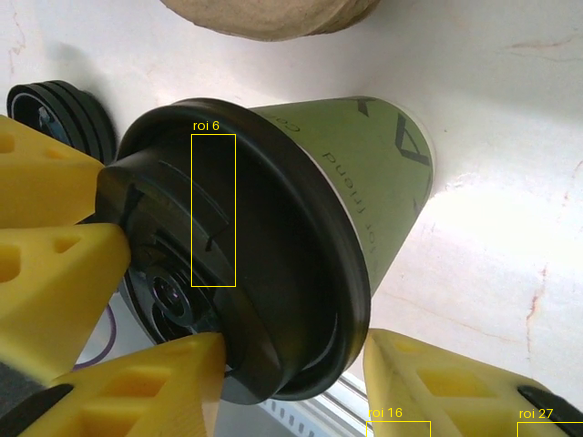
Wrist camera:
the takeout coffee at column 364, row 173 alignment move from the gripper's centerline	0.019 metres to the right, 0.038 metres up.
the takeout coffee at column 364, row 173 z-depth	0.101 metres.
